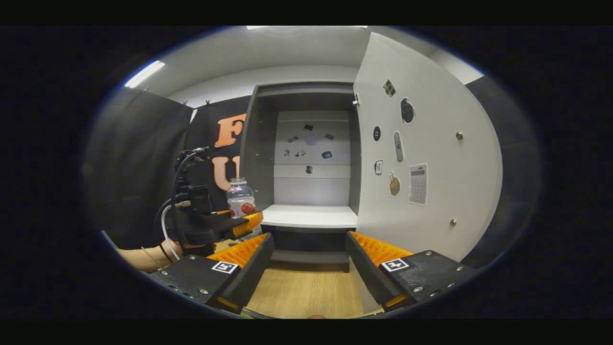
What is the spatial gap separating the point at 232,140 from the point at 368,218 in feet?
2.72

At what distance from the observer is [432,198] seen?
0.360 feet

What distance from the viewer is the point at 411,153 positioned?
14.8 centimetres

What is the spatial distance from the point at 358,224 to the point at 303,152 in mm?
382

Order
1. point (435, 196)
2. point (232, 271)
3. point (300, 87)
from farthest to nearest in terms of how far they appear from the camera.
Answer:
1. point (300, 87)
2. point (435, 196)
3. point (232, 271)

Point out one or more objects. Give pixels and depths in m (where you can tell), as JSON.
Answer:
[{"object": "door", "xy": [425, 158], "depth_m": 0.121}, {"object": "cabinet shelf", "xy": [311, 217]}, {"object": "wooden table", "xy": [306, 292]}, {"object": "bottle", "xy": [240, 197]}]

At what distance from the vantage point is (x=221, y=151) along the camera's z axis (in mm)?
791

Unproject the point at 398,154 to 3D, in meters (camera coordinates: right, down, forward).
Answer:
(0.123, -0.034, 0.180)

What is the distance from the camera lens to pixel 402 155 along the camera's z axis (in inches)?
6.67

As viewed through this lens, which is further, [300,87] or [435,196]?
[300,87]

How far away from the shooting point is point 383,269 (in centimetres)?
6.4

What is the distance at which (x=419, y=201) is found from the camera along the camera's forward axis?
13.0cm

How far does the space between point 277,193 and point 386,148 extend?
49.0 centimetres

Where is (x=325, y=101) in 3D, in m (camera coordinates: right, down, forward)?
(0.065, -0.307, 0.490)

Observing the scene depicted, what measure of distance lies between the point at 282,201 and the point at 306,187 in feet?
0.41

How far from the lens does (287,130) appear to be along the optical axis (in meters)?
0.61

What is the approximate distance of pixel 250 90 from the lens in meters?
0.89

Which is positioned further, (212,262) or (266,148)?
(266,148)
